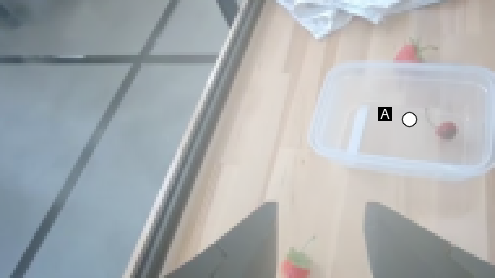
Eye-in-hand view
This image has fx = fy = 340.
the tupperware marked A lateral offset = Right by 11.5 cm
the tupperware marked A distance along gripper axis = 27.5 cm
